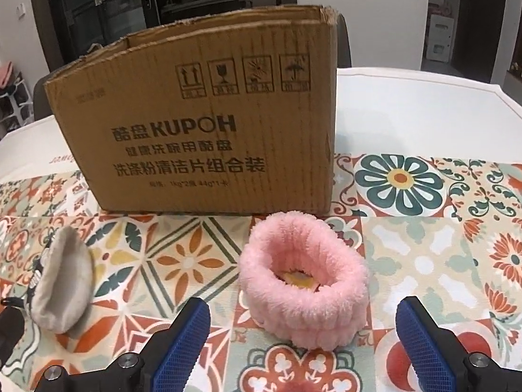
Prompt: If the robot turns its camera a little to the right, does the patterned tile cloth @ [509, 255] move toward the middle of the view?
Response: Yes.

Prompt: If the frame stays fixed, which way must the picture move to put the patterned tile cloth @ [509, 255] in the centre, right or left?
Response: Left.

